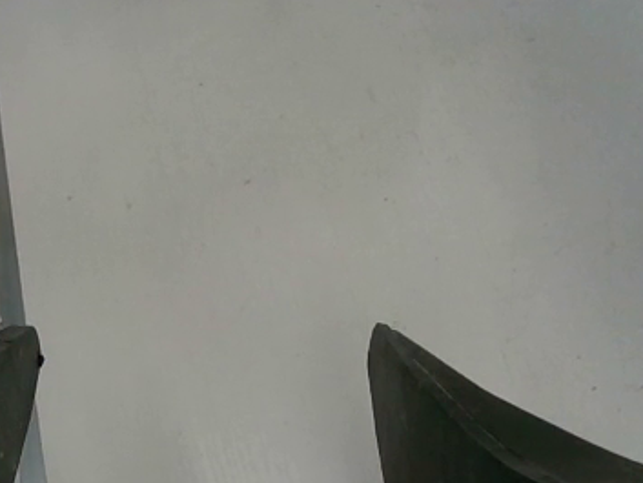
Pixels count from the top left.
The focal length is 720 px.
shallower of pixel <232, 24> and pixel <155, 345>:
pixel <155, 345>
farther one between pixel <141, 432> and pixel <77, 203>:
pixel <77, 203>
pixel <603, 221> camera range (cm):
33
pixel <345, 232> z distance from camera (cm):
35
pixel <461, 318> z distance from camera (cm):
32
